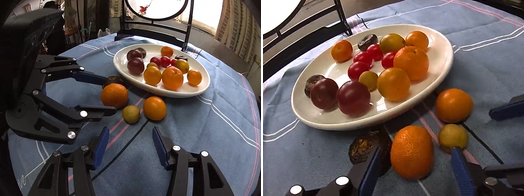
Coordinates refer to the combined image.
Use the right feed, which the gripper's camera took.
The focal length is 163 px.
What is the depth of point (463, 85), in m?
0.204
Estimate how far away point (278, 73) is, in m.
0.334
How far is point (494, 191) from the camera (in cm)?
6.5
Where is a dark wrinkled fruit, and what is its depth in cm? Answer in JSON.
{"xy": [362, 149], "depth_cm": 13.7}
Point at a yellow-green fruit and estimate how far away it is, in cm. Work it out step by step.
Location: (453, 137)
Opposite edges: (438, 141), (467, 133)
Apparent span = √((467 − 438)² + (141 − 133)²) = 30 px
Real span ≈ 2.7 cm
Depth = focal length × real span ÷ apparent span = 163 × 2.7 ÷ 30 = 14.7 cm
